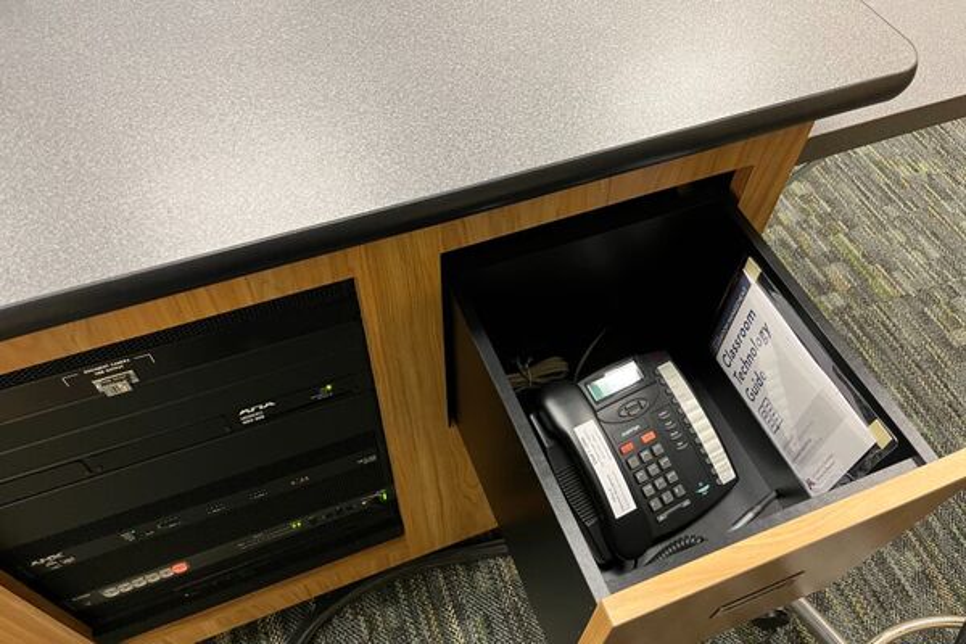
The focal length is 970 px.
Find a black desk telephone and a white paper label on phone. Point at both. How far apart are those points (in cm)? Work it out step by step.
Black desk telephone: at (633, 453), depth ≈ 106.4 cm
White paper label on phone: at (606, 467), depth ≈ 101.7 cm
Offset across the image ≈ 3.7 cm
Depth offset = 106.4 - 101.7 = 4.7 cm
Straight-line distance = √(offset across the image² + depth offset²) = √(3.7² + 4.7²) = 6.0 cm
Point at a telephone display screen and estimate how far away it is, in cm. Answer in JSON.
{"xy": [615, 380], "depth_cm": 109.0}
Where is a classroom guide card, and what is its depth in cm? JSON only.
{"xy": [788, 388], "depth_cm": 104.7}
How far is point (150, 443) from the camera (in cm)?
99.4
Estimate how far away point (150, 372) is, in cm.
92.3
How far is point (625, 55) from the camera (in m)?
0.920
